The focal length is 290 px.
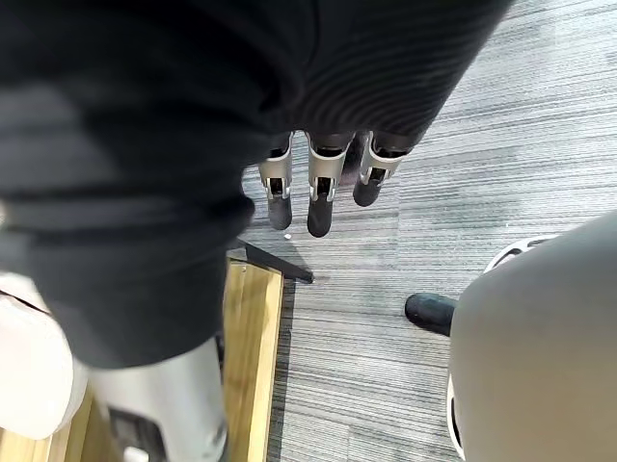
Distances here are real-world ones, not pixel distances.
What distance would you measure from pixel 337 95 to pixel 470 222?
571 millimetres

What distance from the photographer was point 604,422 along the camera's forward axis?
8.9cm

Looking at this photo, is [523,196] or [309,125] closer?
[309,125]

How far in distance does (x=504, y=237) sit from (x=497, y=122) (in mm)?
230

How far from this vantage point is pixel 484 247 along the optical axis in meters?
0.53

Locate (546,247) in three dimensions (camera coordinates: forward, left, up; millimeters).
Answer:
(128, -108, -2)

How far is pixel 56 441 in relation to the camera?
9.29 inches

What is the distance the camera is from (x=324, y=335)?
0.62m

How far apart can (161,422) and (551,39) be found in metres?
0.84

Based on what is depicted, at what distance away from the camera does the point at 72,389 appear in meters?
0.21

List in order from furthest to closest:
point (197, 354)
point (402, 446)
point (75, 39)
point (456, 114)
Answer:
point (456, 114) > point (402, 446) > point (197, 354) > point (75, 39)

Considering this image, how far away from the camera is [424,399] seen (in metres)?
0.51

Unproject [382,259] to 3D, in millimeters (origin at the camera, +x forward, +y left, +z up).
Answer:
(600, -169, -33)

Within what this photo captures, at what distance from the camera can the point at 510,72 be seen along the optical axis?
22.61 inches

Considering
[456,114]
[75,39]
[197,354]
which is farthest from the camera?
[456,114]

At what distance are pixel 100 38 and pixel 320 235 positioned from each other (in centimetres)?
17.4

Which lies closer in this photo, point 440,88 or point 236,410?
point 440,88

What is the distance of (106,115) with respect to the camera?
0.04 meters

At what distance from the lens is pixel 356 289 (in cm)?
60.9

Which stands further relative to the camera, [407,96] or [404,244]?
[404,244]

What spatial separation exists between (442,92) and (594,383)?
10.6cm

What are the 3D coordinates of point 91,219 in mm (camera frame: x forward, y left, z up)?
(44, 31, 4)

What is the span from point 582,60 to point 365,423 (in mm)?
788
